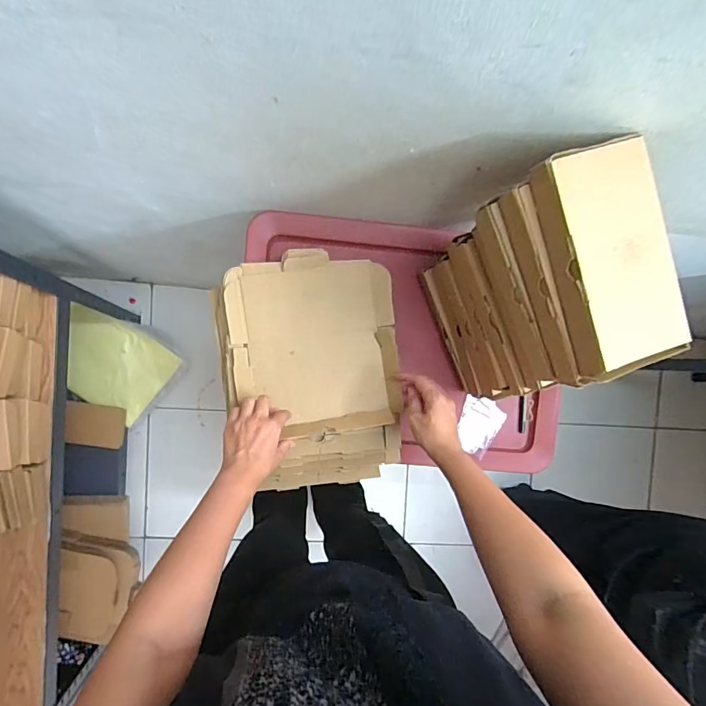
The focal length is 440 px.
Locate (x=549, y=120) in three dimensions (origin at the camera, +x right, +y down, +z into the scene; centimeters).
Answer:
(17.4, -20.3, 44.8)

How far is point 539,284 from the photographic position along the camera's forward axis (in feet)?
1.54

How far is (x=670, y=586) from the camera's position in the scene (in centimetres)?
63.3

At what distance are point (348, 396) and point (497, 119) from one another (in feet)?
1.25

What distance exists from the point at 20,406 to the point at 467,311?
2.298 feet

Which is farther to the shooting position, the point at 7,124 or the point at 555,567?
the point at 7,124

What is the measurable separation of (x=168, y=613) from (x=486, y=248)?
48.5 centimetres

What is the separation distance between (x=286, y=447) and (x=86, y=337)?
0.78 metres

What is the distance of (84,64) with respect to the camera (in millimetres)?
397

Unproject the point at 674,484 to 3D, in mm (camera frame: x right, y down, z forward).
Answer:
(974, 418, 1389)

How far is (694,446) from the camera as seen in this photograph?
4.638ft

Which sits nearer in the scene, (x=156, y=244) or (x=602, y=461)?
(x=156, y=244)

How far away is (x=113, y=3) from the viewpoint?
1.105 ft

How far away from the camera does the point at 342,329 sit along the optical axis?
0.67 m

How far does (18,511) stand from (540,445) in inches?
33.87

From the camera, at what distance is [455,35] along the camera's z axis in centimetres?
35.4

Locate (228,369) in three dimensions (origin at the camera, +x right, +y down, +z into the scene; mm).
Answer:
(-183, 29, 621)

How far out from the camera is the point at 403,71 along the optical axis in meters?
0.40

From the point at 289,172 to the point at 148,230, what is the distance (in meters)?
0.38

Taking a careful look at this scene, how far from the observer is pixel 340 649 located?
30.5 centimetres

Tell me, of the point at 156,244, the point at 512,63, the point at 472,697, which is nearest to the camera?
the point at 472,697

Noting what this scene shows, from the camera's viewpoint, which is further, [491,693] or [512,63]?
[512,63]

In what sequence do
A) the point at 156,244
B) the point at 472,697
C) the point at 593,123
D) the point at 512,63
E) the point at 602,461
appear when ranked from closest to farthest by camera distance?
the point at 472,697, the point at 512,63, the point at 593,123, the point at 156,244, the point at 602,461
